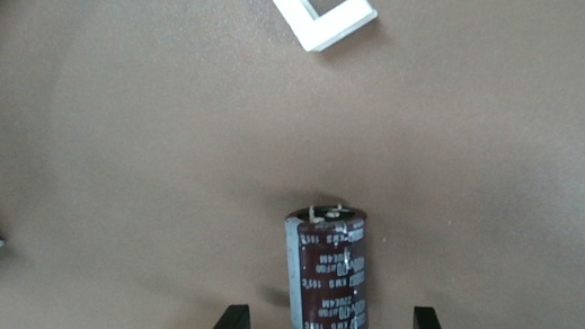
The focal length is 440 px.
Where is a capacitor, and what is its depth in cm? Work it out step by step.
Pixel: (325, 234)
Endpoints: (289, 278), (364, 276)
Span in the image = √((364 - 289)² + (278 - 276)²) = 75 px
True span ≈ 2.7 cm
Depth = focal length · true span / span in the image = 440 · 2.7 / 75 = 15.8 cm
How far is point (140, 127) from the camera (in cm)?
17.1
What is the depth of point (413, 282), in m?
0.183
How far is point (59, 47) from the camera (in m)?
0.166
